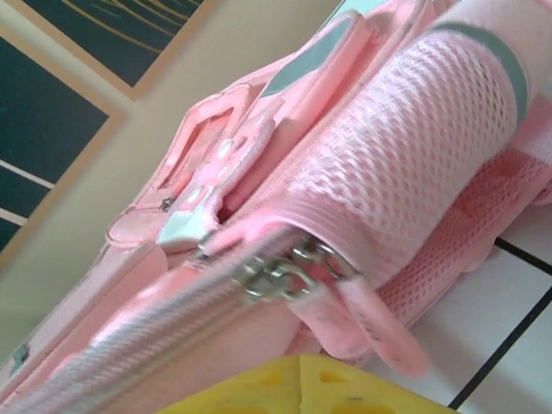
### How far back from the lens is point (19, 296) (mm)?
562 mm.

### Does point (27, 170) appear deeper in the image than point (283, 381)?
Yes.

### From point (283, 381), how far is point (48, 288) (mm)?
572 mm.

